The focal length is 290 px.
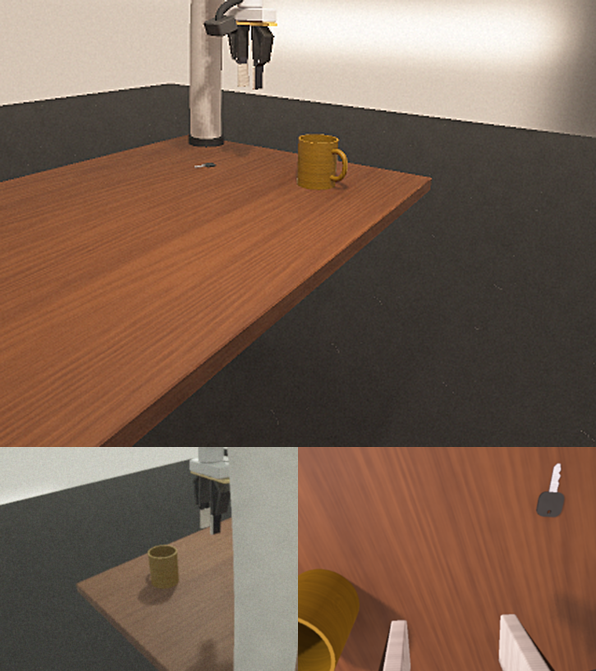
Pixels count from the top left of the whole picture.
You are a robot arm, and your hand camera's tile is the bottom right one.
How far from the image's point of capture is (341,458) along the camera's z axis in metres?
0.255

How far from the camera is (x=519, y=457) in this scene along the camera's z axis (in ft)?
0.882

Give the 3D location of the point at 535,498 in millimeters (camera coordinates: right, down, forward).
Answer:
(83, -58, 282)

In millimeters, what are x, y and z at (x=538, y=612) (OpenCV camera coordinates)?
(100, 59, 325)

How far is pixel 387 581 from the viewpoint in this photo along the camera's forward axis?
0.978 feet

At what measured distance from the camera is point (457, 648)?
1.091 ft

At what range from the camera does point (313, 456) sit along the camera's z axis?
9.95 inches

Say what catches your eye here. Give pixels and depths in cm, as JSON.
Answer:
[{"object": "key", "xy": [551, 497], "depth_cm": 28.0}]

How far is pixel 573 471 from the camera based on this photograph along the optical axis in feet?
0.909

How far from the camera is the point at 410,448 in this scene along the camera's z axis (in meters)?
0.258

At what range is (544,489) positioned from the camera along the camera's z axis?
0.921 ft
